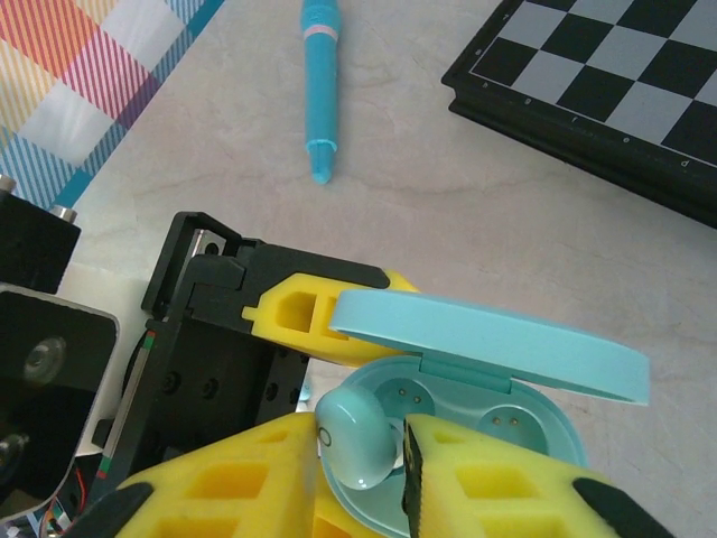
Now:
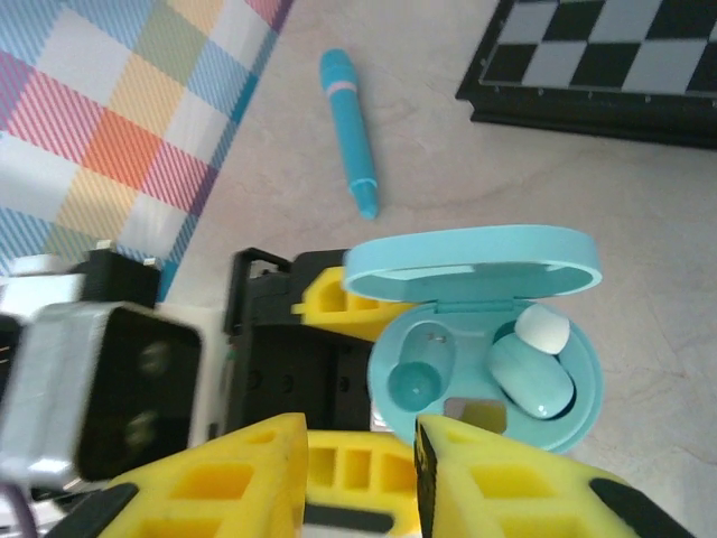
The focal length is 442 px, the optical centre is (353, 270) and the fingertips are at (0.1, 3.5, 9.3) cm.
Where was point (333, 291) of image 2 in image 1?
[296, 303]
